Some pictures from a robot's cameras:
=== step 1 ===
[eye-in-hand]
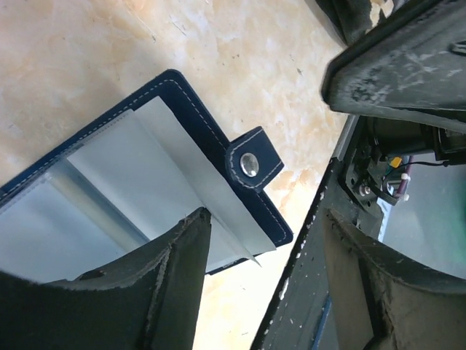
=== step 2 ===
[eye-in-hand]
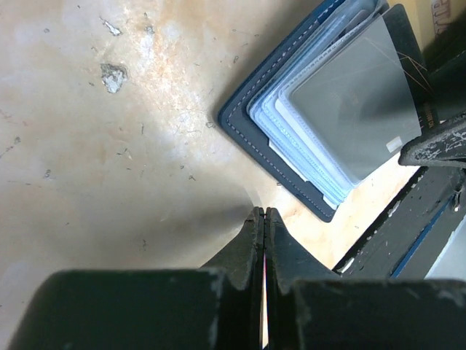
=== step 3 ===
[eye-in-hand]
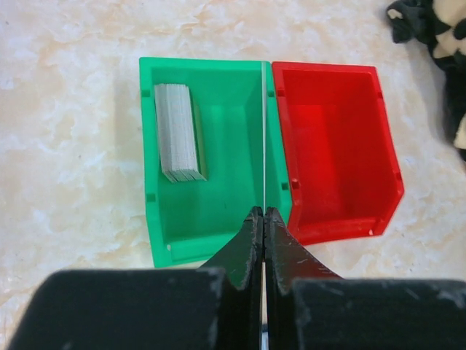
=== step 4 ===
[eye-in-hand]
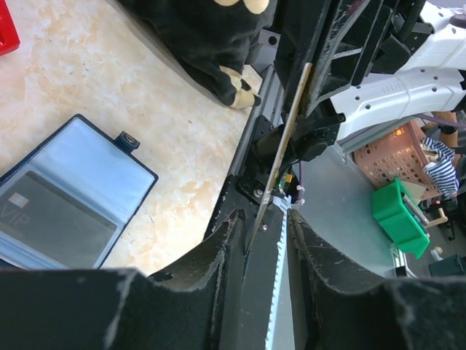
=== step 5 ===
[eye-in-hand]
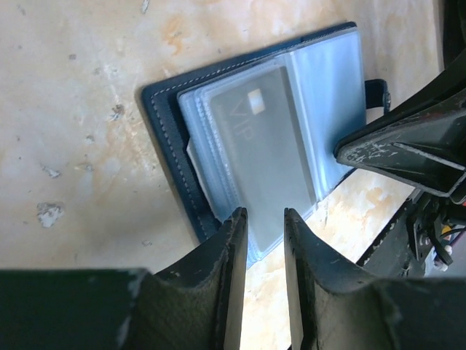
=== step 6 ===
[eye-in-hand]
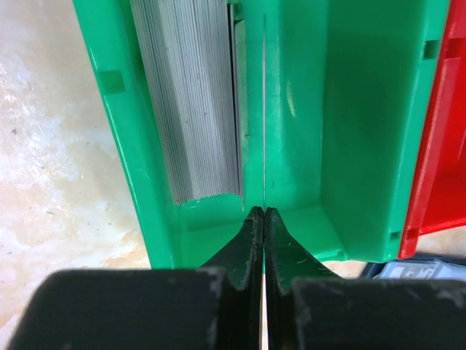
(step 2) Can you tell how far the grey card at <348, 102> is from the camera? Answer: The grey card at <348, 102> appears at a camera distance of 13.8 centimeters.
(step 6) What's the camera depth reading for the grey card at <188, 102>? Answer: The grey card at <188, 102> appears at a camera distance of 12.5 centimeters.
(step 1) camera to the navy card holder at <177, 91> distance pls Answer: The navy card holder at <177, 91> is at a depth of 13.1 centimeters.
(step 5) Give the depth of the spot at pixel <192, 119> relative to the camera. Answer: The spot at pixel <192, 119> is at a depth of 13.3 centimeters.
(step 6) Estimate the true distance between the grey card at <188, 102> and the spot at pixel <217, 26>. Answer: The distance separating the grey card at <188, 102> and the spot at pixel <217, 26> is roughly 3.0 centimeters.
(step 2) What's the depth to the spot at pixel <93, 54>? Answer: The estimated depth of the spot at pixel <93, 54> from the camera is 10.0 centimeters.
